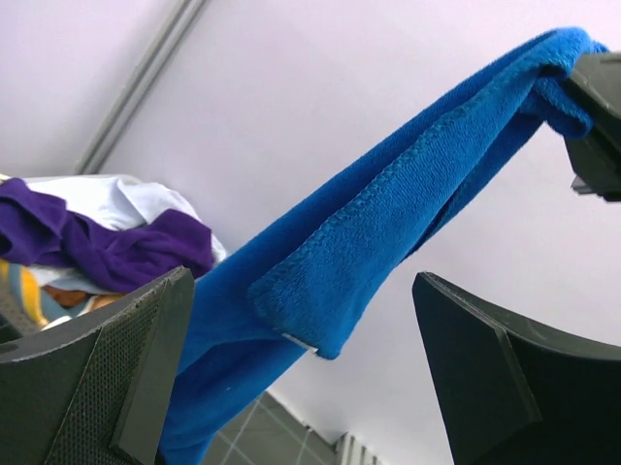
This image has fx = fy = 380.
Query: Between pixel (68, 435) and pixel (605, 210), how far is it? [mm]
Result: Close to 698 mm.
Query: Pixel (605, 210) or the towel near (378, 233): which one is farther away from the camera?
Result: It's pixel (605, 210).
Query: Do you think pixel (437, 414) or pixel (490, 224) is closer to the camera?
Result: The closer one is pixel (490, 224).
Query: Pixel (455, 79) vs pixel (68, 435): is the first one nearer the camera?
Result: no
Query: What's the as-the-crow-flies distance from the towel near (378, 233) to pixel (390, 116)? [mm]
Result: 508 mm
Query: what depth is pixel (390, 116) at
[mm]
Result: 614 mm.
